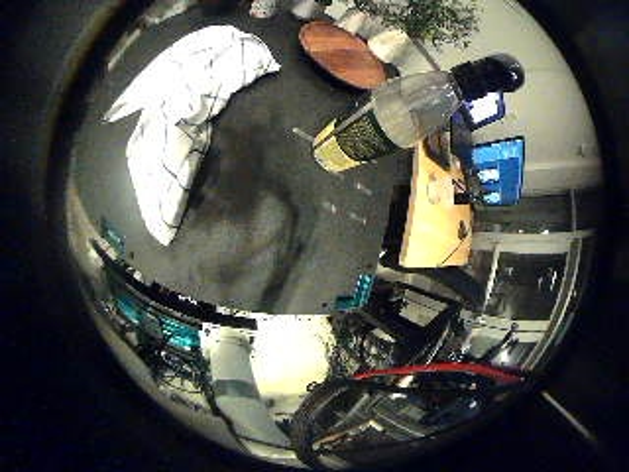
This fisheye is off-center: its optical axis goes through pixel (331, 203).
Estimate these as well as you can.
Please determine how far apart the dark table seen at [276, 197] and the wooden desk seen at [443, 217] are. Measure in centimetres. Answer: Roughly 71.0 cm
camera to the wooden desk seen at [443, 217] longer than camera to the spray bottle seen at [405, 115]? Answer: Yes
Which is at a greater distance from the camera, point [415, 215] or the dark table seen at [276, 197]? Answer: Point [415, 215]
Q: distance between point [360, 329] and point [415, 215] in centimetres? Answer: Roughly 125.3 cm
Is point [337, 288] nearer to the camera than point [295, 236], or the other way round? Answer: Point [295, 236]
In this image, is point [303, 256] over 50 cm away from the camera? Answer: No
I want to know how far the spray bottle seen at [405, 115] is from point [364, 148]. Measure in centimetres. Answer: Roughly 6.3 cm
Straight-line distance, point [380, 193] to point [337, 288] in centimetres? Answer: Roughly 22.9 cm
